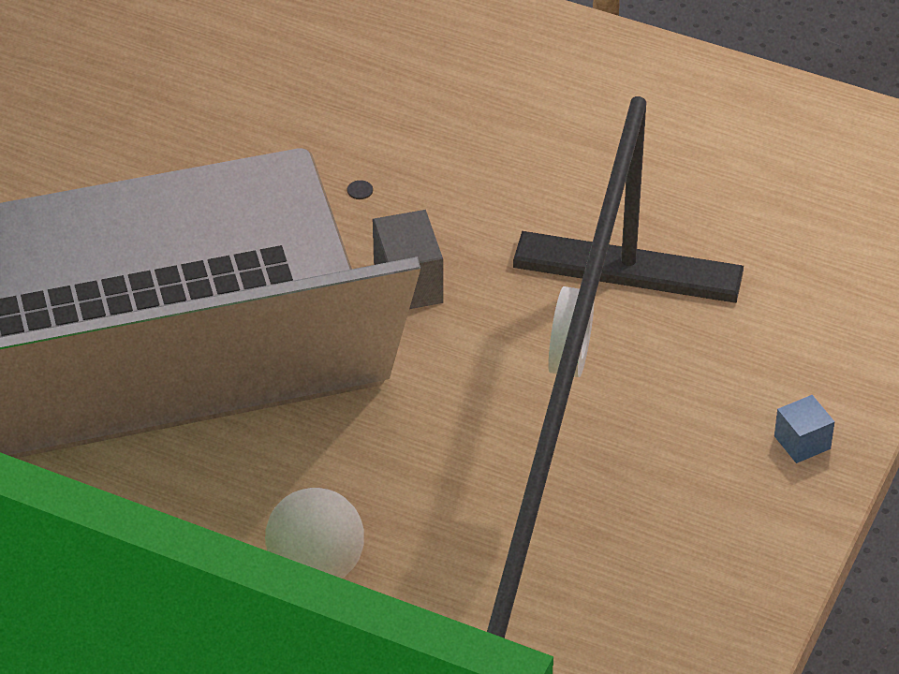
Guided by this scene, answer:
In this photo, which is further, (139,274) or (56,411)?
(139,274)

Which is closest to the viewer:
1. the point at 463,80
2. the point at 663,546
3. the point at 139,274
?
the point at 663,546

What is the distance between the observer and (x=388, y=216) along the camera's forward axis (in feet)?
6.64

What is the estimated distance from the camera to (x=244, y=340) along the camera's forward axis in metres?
1.82

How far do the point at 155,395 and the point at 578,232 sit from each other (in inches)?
14.33

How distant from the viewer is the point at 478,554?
6.146 feet

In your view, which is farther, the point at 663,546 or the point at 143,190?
the point at 143,190

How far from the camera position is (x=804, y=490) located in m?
1.91

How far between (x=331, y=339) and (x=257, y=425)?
0.401ft

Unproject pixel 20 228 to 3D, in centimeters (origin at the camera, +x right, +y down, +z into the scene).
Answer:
(-30.6, -7.7, 206.3)

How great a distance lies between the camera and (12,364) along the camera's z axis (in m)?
1.75

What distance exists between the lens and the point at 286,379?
6.280 feet

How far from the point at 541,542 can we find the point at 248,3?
583 millimetres

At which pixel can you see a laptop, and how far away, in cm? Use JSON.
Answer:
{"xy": [193, 340], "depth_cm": 179.2}

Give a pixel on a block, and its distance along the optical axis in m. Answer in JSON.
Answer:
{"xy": [408, 243], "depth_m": 2.004}

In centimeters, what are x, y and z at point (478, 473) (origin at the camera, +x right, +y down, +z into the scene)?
(1.9, 9.1, 192.1)

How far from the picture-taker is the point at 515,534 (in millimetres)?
1670

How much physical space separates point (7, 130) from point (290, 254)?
10.21 inches

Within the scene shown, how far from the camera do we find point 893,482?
290.3 centimetres
